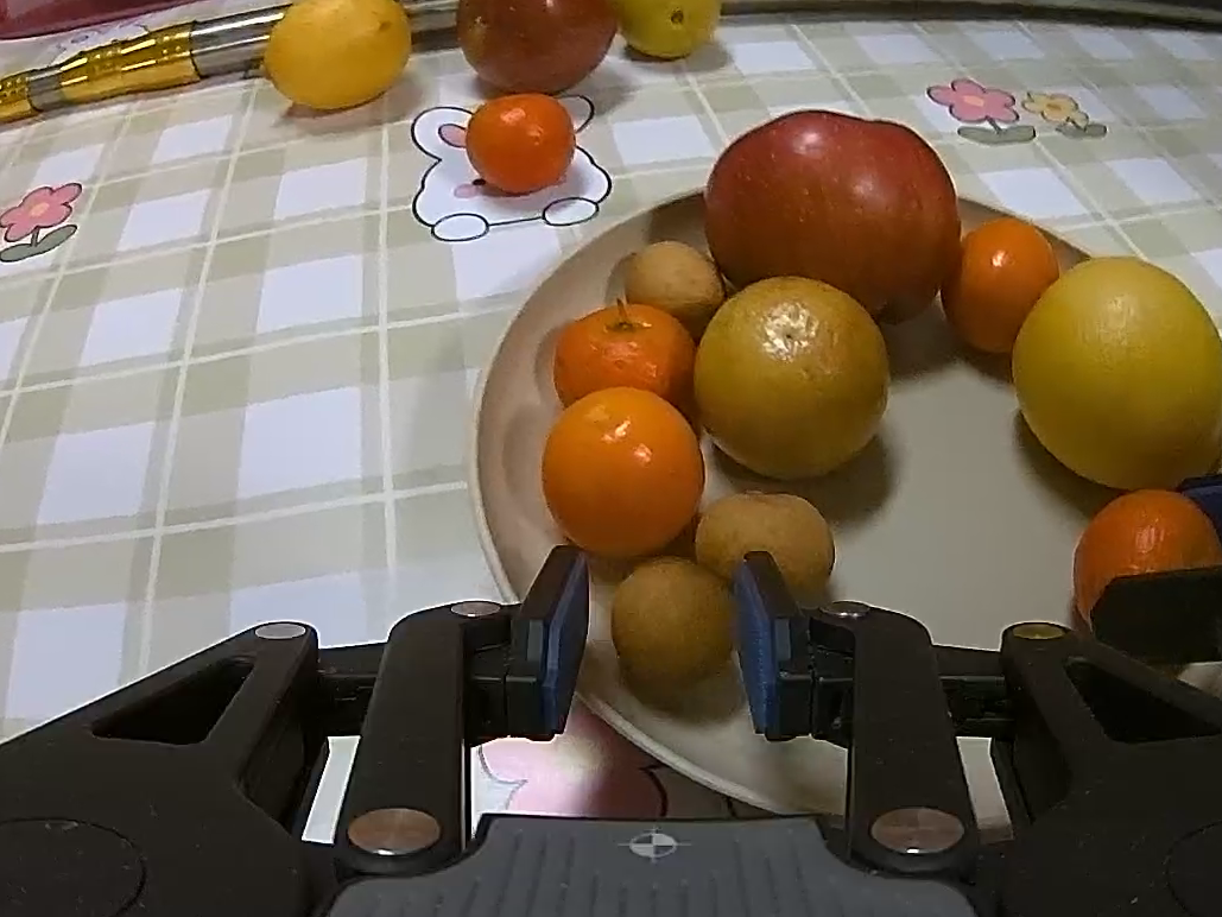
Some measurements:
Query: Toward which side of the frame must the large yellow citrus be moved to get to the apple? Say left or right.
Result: Left
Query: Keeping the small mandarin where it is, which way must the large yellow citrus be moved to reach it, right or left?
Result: Left
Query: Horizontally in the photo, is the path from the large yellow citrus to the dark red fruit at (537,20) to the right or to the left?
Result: Left
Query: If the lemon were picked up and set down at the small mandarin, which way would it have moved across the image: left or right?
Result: Right
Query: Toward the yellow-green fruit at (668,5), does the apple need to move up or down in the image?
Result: Up
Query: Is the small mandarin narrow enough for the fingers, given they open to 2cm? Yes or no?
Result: No
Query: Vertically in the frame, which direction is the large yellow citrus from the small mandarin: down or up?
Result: Down
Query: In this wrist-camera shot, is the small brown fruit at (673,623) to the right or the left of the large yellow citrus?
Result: Left
